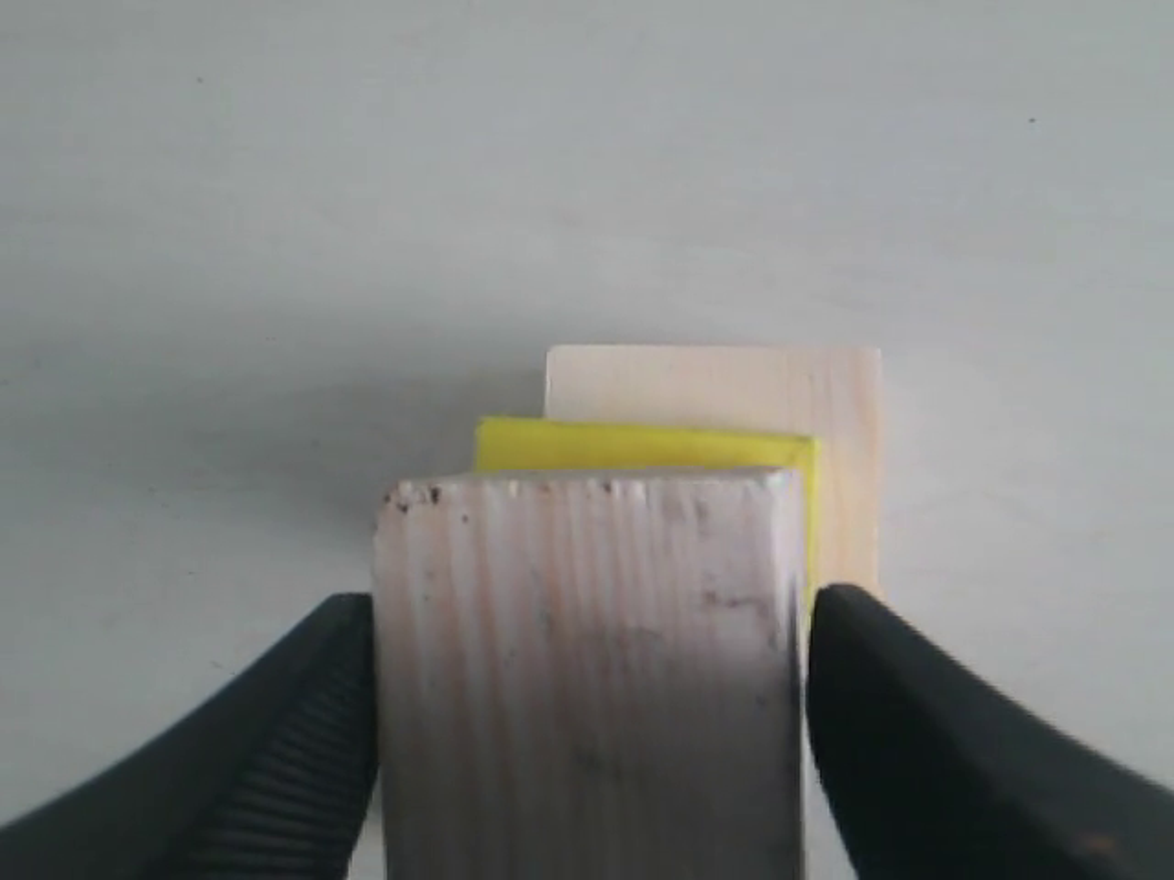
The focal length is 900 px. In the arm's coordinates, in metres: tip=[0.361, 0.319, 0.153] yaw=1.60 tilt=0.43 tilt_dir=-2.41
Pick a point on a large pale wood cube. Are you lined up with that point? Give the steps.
Large pale wood cube: pixel (589, 651)
Where the gripper would land: (595, 658)
Error right in the picture ≈ 0.003 m
Error up in the picture ≈ 0.006 m
Picture right, in the arm's axes = (cos(yaw), sin(yaw)) = (cos(1.60), sin(1.60)) = (-0.029, 1.000)
Picture up, in the arm's axes = (-sin(yaw), cos(yaw)) = (-1.000, -0.029)
Move = error right × picture right + error up × picture up = 0.003 × (-0.029, 1.000) + 0.006 × (-1.000, -0.029) = (-0.006, 0.003) m
Goal = tip + move = (0.361, 0.319) + (-0.006, 0.003) = (0.355, 0.322) m
Distance to move = √((-0.006)² + 0.003²) = 0.007 m
Lined up (within 0.02 m)? 0.007 < 0.02, so yes
